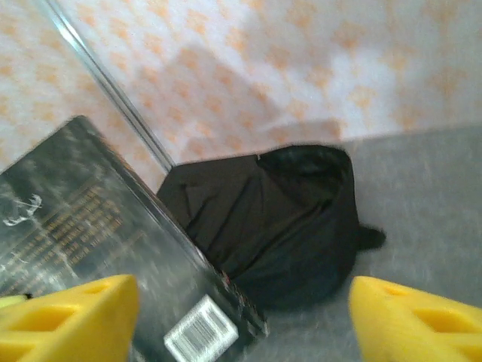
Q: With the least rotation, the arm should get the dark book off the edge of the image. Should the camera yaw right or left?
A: right
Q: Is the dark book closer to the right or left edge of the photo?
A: left
